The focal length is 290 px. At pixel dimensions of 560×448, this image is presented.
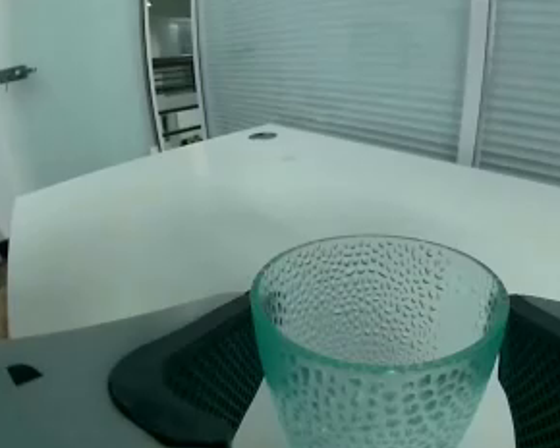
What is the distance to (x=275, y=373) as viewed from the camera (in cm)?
8.0

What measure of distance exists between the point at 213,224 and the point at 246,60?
2.630 ft

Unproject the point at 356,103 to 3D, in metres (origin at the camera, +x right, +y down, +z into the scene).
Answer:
(0.180, -0.297, 0.663)

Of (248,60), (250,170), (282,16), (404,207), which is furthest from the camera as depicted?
(248,60)

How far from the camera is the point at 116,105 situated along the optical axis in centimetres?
183.1

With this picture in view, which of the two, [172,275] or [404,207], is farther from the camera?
[404,207]

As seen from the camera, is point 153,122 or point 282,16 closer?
point 282,16

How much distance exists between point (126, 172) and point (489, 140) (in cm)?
70.3

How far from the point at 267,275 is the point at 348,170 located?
386mm

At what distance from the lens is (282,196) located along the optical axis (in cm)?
41.0

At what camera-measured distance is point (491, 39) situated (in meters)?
0.35

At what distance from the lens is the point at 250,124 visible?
1.06m

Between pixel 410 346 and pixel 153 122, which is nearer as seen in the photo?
pixel 410 346

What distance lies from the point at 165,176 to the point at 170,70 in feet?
7.00

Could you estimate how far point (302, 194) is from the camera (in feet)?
1.34

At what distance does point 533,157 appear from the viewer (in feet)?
1.27

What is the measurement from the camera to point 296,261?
0.11m

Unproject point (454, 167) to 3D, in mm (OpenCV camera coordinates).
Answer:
(282, -85, 410)

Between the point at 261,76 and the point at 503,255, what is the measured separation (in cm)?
90.5

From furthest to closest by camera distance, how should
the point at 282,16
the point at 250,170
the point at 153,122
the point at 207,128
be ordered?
the point at 153,122
the point at 207,128
the point at 282,16
the point at 250,170

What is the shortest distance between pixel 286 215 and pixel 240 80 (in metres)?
0.84

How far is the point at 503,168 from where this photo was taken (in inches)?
17.42

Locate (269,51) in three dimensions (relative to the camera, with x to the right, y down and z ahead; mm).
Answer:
(-61, -533, 832)
